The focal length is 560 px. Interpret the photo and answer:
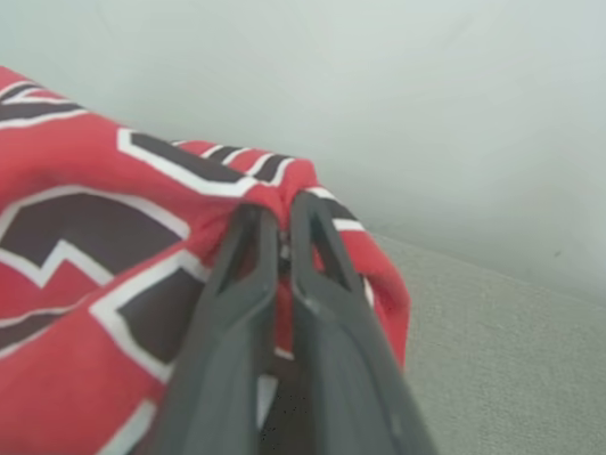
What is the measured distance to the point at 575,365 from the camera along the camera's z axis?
44.4cm

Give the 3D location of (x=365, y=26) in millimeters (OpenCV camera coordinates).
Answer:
(53, -174, 463)

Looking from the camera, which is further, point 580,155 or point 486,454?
point 580,155

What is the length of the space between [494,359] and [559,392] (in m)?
0.052

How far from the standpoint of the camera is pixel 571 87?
48.9cm

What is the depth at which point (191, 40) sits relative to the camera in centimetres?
48.4

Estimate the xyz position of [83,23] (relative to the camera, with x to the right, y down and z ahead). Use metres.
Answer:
(-0.203, -0.190, 0.479)

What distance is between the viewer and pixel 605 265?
0.641 meters

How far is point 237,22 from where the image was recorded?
0.468 m

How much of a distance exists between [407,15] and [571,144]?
20.8 centimetres

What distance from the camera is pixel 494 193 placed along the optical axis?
1.911ft

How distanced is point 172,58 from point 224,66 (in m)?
0.051

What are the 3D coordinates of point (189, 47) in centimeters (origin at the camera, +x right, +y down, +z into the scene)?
(-10.5, -16.8, 48.9)

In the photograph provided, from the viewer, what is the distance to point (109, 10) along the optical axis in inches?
18.44

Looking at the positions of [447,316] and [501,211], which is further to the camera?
[501,211]

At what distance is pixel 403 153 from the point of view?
1.820ft

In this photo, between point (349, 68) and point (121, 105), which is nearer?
point (349, 68)

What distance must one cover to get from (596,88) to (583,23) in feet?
0.216

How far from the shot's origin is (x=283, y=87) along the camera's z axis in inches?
20.15

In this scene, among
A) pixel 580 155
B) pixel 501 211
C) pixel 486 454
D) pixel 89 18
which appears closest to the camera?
pixel 486 454

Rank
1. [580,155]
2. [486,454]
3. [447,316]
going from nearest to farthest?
[486,454] < [447,316] < [580,155]

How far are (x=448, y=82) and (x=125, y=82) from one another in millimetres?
308

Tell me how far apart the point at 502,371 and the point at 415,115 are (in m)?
0.240
